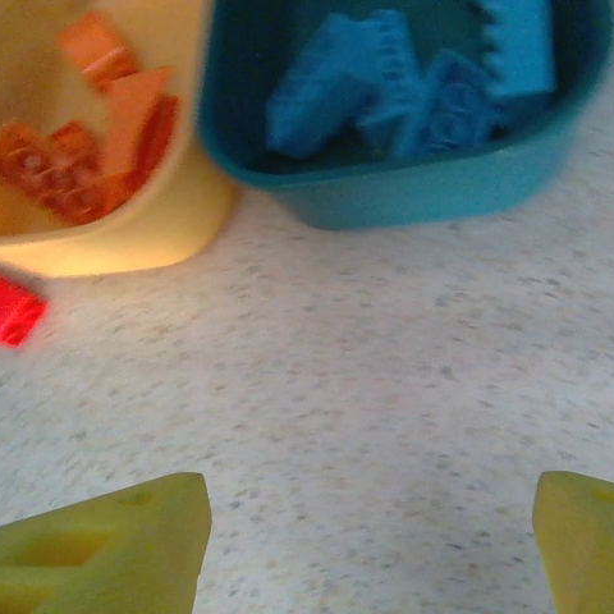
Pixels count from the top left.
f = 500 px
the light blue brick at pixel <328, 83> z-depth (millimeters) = 222
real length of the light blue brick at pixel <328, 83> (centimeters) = 6.7
